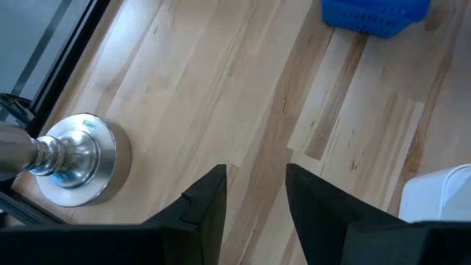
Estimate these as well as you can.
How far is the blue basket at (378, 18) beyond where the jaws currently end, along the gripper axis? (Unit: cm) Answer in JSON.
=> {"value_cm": 18.3}
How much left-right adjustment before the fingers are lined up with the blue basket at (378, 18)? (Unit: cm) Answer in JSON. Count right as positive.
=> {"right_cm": 14.0}
